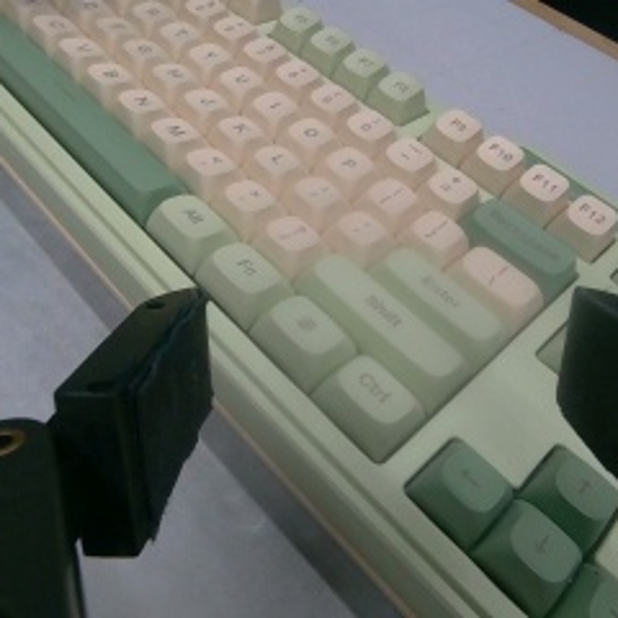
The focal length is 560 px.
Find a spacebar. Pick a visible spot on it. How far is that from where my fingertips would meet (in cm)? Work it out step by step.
Where the fingertips would meet: pixel (385, 341), depth ≈ 11.2 cm
Spacebar: pixel (132, 173), depth ≈ 16.4 cm
Ahead = object depth − fingertip depth = 16.4 − 11.2 = 5.2 cm
Right of the fingertips ≈ -7.0 cm
Down from the fingertips ≈ -4.6 cm
Straight-line distance = √(ahead² + right² + down²) = √(5.2² + (-7.0)² + (-4.6)²) = 9.9 cm
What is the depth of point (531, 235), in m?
0.173
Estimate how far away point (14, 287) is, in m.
0.163
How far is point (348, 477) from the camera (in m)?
0.125
